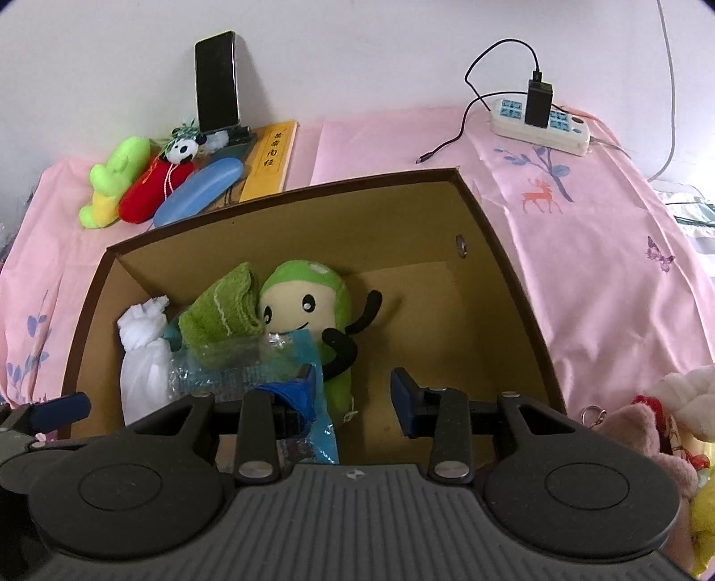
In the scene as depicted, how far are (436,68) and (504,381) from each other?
1.545 feet

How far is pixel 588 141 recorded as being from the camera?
36.8 cm

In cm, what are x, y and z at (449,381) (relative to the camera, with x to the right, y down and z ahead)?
(7.3, 7.0, 24.7)

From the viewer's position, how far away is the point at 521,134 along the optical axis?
0.411 metres

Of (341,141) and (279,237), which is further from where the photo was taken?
(341,141)

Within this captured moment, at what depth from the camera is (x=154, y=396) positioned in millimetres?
196

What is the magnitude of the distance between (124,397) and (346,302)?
0.189 metres

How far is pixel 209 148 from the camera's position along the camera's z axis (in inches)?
18.08

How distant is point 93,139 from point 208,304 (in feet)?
1.872

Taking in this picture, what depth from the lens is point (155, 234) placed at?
0.237m

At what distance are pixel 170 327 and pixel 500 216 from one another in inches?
13.47

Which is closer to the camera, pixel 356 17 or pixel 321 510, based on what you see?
pixel 321 510

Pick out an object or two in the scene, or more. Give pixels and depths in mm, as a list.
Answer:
- green-yellow plush (116, 178): 403 mm
- green smiling plush (309, 304): 222 mm
- small panda (180, 149): 420 mm
- yellow book (270, 159): 441 mm
- brown cardboard box (513, 277): 171 mm
- standing phone (216, 80): 386 mm

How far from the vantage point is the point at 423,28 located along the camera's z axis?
0.373 metres

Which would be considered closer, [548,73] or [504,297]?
[504,297]

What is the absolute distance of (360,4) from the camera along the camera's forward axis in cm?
34.2

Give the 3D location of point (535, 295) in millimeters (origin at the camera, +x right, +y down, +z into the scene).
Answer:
(162, 4, 273)

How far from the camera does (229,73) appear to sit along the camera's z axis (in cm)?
38.0
